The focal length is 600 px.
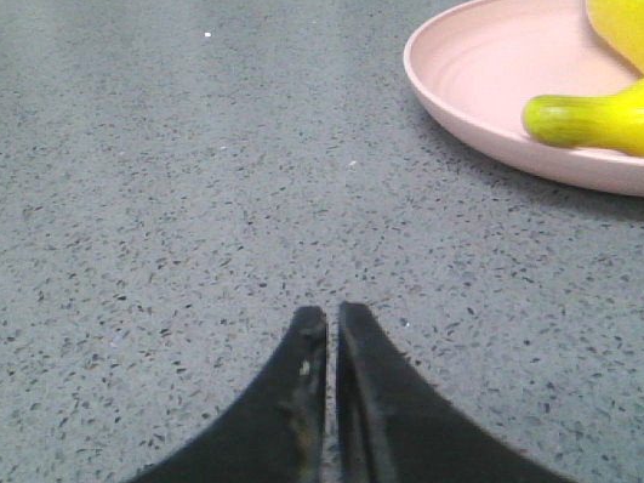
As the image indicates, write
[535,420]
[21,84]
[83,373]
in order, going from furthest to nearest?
[21,84] > [83,373] > [535,420]

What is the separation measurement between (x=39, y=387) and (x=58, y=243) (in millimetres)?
70

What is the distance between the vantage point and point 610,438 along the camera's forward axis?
0.149m

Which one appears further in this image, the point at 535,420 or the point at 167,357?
the point at 167,357

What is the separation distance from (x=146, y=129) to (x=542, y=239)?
195 mm

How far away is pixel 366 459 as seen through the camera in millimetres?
72

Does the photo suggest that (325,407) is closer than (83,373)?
Yes

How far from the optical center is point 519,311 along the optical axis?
0.600ft

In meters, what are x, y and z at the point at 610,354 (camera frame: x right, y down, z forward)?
(0.080, 0.031, 0.168)

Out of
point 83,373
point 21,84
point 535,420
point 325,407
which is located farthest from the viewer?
point 21,84

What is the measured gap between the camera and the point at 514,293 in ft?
0.622

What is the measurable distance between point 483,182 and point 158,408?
149 mm

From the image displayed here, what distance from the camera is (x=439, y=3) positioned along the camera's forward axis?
1.421 feet

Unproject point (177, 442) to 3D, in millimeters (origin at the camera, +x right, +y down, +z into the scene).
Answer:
(-37, 51, 156)

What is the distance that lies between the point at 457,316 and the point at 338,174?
92 mm

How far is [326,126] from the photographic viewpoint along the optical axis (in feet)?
0.946

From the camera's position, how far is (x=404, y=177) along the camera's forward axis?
0.246m

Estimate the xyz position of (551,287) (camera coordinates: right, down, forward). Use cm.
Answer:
(7.2, 1.4, 19.0)

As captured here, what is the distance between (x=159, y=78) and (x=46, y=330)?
203mm

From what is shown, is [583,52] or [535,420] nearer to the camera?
[535,420]

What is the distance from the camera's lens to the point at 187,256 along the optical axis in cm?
21.5

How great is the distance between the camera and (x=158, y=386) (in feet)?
0.558
